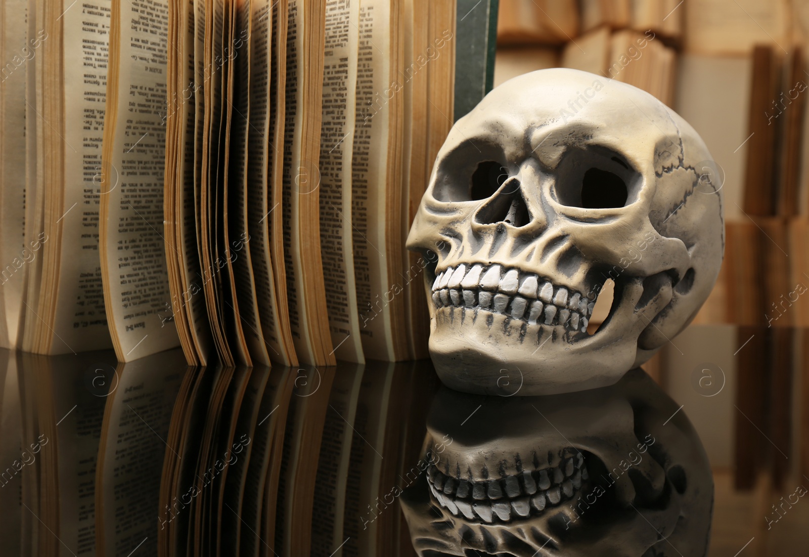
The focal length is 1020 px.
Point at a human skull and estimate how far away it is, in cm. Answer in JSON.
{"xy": [565, 233], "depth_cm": 35.3}
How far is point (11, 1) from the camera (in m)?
0.399
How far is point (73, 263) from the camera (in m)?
0.400
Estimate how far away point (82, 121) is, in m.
0.395
